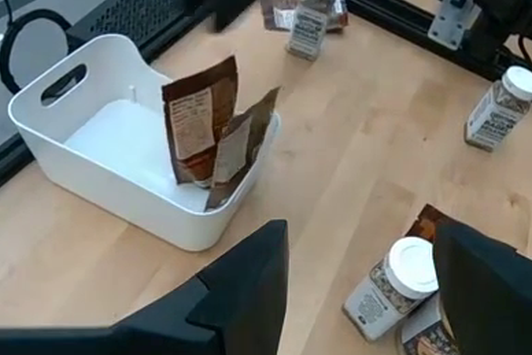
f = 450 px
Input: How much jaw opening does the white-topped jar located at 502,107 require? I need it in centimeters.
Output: 5.1 centimeters
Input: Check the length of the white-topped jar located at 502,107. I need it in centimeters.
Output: 11.1 centimeters
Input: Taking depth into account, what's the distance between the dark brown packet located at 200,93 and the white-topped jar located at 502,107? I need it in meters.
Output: 0.360 meters
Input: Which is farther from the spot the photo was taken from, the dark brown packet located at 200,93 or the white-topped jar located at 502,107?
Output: The white-topped jar
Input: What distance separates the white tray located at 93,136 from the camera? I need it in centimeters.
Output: 43.8 centimeters
